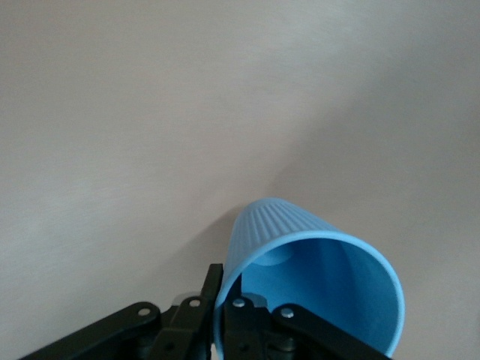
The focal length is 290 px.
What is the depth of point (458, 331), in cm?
31.5
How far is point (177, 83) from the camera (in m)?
0.25
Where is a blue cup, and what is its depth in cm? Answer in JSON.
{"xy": [290, 256], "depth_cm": 24.3}
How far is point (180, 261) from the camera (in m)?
0.27
